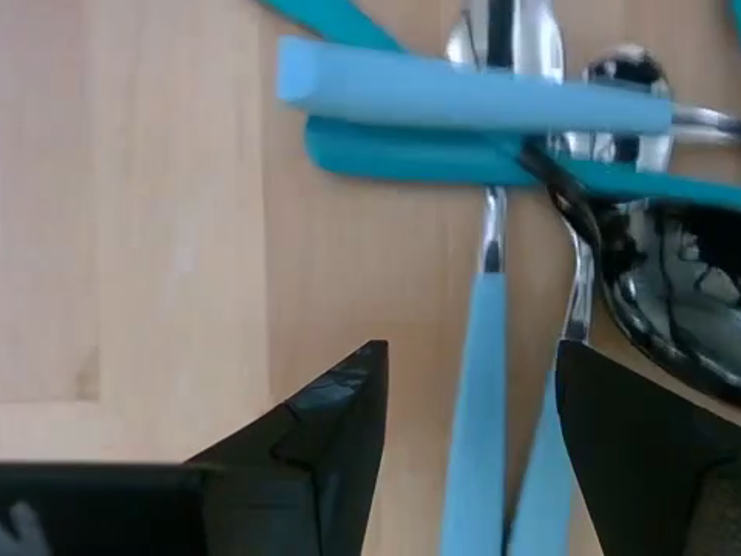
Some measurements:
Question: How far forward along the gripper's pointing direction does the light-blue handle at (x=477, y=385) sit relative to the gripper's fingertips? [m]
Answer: About 0.012 m

